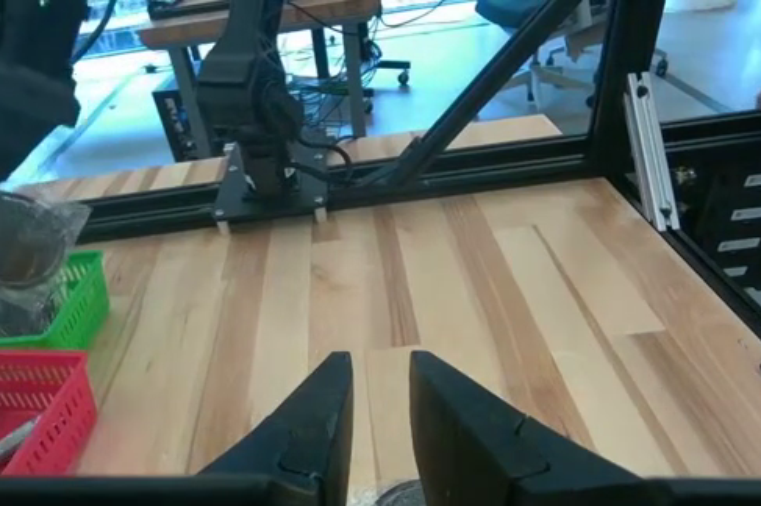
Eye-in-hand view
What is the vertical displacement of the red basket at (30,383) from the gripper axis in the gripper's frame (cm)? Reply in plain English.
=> Jog 13.5 centimeters down.
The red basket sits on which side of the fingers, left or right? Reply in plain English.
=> Going by the photo, left.
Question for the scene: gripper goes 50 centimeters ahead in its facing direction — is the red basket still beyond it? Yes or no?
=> no
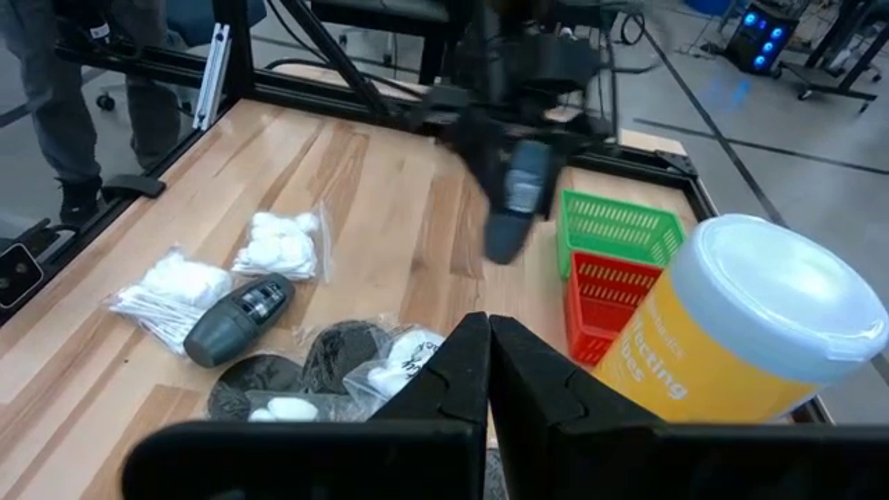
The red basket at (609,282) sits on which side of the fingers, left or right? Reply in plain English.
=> Going by the photo, right.
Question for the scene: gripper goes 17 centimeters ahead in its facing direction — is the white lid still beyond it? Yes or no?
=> no
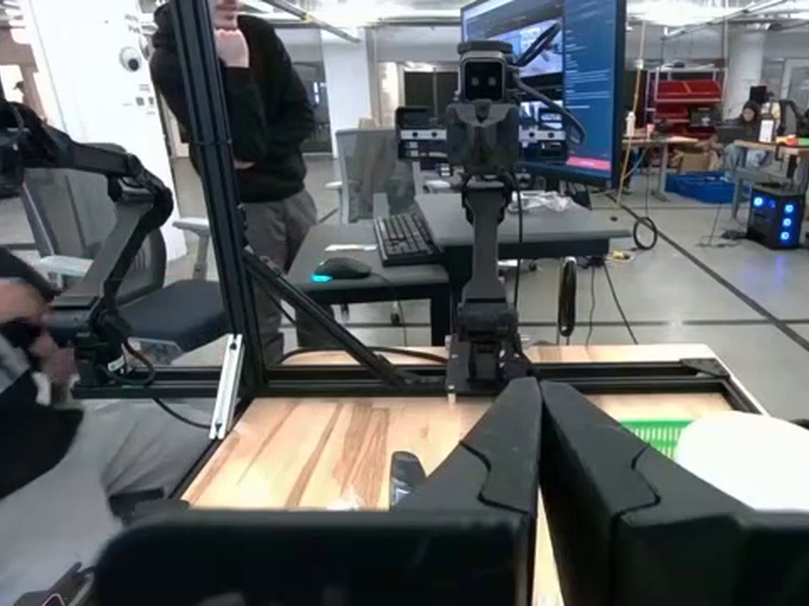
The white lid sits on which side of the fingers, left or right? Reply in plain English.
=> Going by the photo, right.
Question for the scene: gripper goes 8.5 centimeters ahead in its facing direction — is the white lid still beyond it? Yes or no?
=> yes
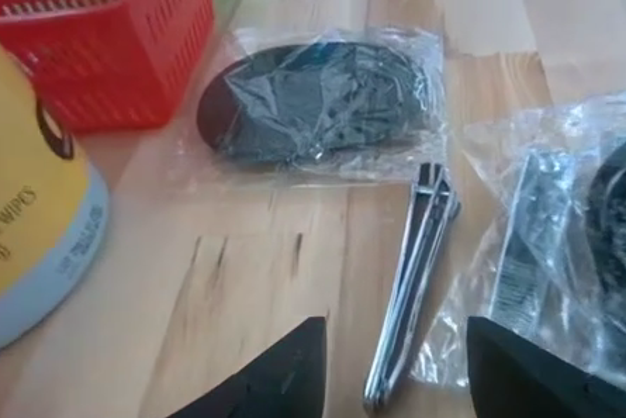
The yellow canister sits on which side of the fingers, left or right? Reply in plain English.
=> Going by the photo, left.
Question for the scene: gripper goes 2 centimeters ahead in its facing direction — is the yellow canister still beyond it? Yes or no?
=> yes
